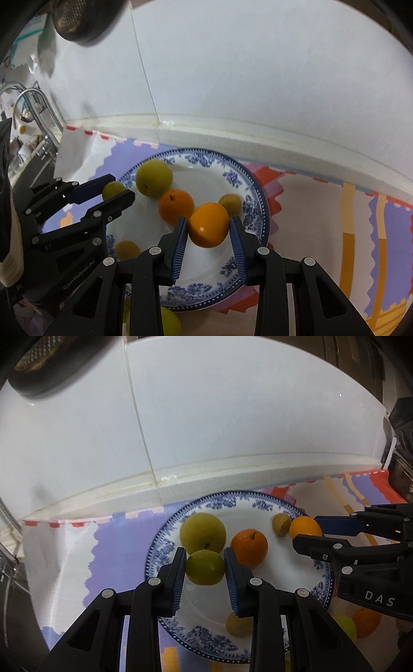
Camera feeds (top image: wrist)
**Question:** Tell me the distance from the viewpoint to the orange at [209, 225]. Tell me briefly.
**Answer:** 105 mm from the camera.

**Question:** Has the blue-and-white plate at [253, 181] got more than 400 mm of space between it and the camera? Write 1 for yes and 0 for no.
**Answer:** 0

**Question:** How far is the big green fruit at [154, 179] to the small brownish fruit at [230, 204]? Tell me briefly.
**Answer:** 93 mm

